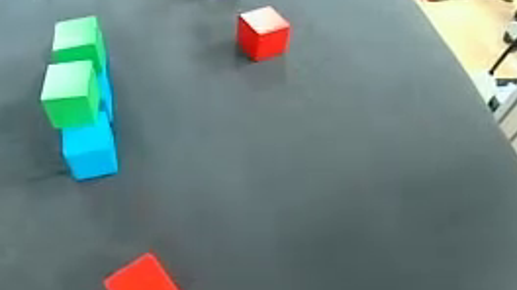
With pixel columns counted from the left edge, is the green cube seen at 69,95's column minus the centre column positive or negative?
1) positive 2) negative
2
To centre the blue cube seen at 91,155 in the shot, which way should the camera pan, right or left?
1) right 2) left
2
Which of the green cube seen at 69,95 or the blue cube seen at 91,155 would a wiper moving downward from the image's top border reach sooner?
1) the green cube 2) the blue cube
1
